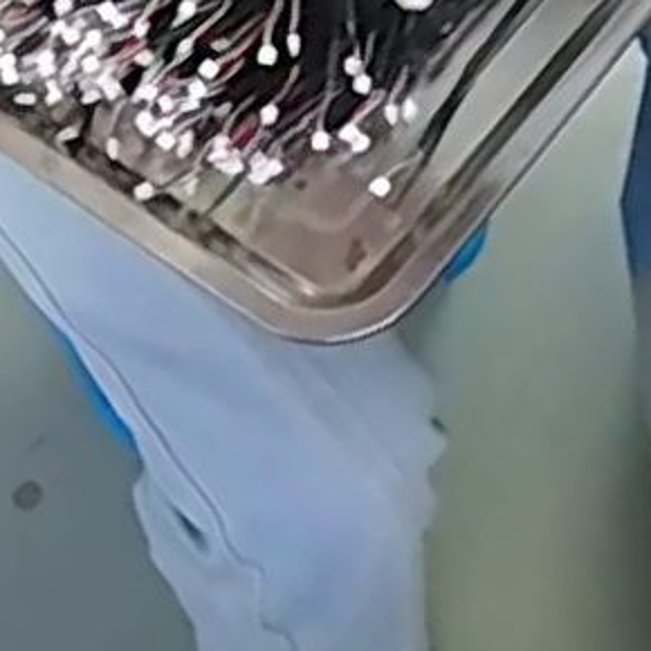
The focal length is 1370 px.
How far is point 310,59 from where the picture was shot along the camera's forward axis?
21.41 inches

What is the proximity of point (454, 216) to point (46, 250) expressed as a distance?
0.19 meters

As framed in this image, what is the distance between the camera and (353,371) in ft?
1.90

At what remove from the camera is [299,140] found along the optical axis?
544 mm

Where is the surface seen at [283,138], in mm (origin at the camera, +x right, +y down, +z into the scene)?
(-17, -75, 543)

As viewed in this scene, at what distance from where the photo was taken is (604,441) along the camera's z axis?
1060 millimetres

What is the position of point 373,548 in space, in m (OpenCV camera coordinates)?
(0.019, 0.088, 0.560)

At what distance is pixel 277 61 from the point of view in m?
0.54

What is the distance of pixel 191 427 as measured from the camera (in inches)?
23.12

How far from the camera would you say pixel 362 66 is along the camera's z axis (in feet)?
1.78

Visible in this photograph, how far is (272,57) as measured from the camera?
1.760 feet

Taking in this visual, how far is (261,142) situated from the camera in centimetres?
54.2

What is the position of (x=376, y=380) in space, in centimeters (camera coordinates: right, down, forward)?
(2.1, 2.3, 58.4)
